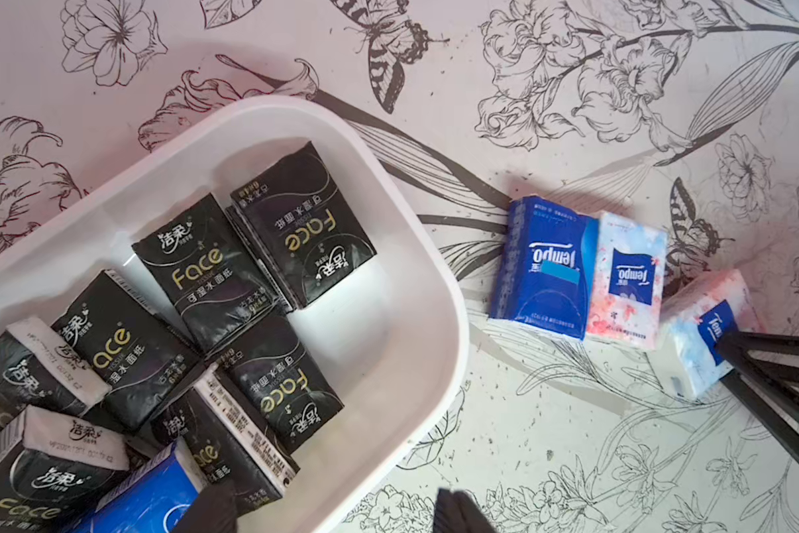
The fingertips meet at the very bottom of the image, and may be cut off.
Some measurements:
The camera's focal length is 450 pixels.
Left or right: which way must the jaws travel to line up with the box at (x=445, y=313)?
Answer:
right
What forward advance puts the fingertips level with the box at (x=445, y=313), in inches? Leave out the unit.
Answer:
4.7
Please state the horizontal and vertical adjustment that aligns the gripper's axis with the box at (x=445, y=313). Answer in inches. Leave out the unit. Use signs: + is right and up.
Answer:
[2.1, -1.2]
